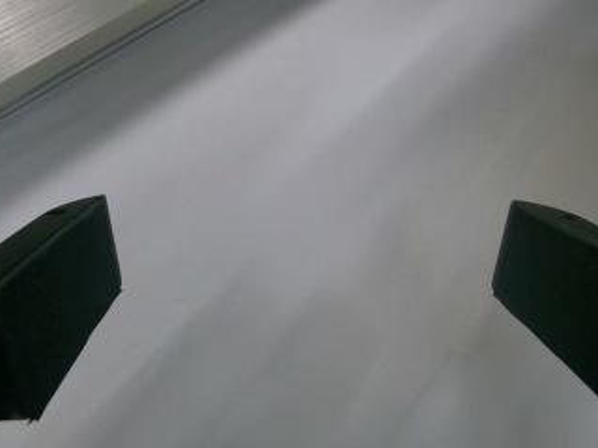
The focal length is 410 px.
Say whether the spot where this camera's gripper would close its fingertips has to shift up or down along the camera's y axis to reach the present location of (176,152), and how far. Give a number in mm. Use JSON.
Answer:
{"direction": "up", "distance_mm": 31}

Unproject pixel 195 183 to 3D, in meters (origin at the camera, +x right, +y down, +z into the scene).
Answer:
(-0.040, -0.016, 0.156)

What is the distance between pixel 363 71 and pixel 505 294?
0.132 metres

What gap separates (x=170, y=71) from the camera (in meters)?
0.186

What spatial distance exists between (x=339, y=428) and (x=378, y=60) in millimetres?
158

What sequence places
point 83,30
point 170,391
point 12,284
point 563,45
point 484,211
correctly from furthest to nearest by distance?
point 563,45 → point 83,30 → point 484,211 → point 170,391 → point 12,284

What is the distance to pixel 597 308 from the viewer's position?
2.69 inches

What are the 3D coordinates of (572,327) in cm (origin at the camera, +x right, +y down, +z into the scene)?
(4.8, 1.8, 7.3)

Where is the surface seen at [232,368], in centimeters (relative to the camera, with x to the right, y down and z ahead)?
(-2.0, 4.4, 12.2)

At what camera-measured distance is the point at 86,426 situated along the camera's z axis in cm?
11.2

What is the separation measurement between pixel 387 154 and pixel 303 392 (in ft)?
0.317

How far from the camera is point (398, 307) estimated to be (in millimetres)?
133

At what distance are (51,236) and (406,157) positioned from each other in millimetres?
132

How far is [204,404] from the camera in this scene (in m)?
0.116

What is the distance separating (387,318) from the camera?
0.131m

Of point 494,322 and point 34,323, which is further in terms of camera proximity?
point 494,322

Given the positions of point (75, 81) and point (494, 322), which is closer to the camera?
point (494, 322)

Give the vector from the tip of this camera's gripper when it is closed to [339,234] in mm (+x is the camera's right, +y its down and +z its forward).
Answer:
(10, 2, 34)

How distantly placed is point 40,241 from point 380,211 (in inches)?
4.41

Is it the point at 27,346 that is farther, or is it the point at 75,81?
the point at 75,81

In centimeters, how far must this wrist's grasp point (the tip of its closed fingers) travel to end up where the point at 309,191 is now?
4.6

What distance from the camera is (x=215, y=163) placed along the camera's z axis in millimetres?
161

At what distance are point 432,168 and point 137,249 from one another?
4.56 inches

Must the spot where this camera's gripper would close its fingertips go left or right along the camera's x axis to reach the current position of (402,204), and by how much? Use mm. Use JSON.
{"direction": "right", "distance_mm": 34}

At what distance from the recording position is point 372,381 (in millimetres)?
121

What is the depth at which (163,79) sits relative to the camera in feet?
0.603

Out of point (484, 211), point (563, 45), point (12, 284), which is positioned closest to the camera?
point (12, 284)
